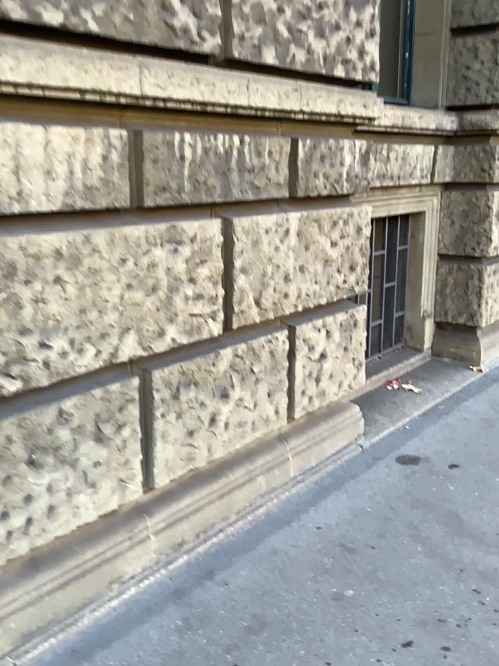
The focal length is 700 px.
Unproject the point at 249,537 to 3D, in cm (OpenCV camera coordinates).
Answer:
(0, 82, 283)

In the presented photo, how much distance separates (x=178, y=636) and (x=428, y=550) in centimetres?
105

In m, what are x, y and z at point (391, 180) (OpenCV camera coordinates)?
(0.82, -0.87, 3.99)

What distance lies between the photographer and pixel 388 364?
474 cm

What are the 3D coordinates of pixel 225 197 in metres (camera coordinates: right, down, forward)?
(-0.09, -0.52, 2.66)

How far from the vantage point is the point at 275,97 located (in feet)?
9.06

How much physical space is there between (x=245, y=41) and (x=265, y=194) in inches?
23.2

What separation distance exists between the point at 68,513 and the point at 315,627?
0.88 m

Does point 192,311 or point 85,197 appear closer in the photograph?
point 85,197

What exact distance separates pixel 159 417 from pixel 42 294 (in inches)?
28.0

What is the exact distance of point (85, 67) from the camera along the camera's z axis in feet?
6.61

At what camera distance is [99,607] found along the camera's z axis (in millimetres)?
2381

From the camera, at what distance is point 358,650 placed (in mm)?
2214

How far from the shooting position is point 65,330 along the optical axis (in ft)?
7.05

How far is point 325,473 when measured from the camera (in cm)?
338

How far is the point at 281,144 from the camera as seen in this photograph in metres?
2.90

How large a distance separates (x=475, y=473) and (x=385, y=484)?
46 cm

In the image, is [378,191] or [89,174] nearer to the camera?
[89,174]

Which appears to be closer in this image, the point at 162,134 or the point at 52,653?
the point at 52,653

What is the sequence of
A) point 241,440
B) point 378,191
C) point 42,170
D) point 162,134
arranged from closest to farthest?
point 42,170, point 162,134, point 241,440, point 378,191

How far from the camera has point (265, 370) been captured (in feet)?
9.94

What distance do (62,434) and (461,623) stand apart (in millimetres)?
1445

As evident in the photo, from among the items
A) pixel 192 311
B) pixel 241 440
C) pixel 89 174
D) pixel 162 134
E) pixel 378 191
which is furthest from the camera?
pixel 378 191
